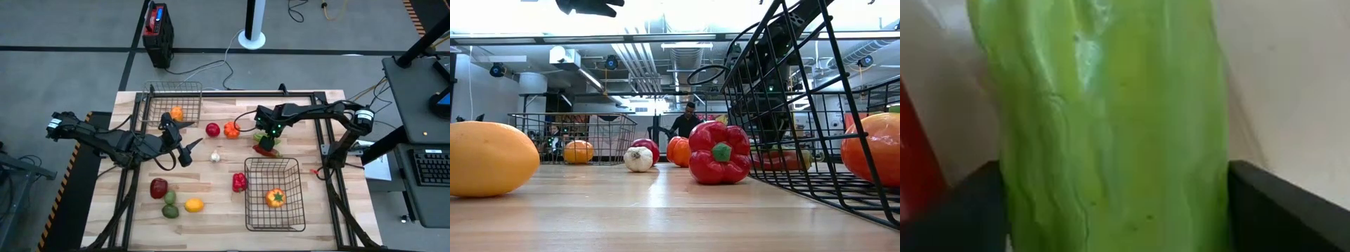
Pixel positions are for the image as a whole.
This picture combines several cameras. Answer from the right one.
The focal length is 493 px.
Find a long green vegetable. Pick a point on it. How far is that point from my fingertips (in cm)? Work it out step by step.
Where the fingertips would meet: at (1128, 186), depth ≈ 10.9 cm
Long green vegetable: at (1100, 62), depth ≈ 8.2 cm
Ahead = object depth − fingertip depth = 8.2 − 10.9 = -2.7 cm
Right of the fingertips ≈ -0.7 cm
Down from the fingertips ≈ -2.5 cm
Total distance = √(ahead² + right² + down²) = √((-2.7)² + (-0.7)² + (-2.5)²) = 3.7 cm
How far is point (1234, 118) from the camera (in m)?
0.127
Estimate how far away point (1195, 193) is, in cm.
9.1
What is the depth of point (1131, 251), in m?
0.090
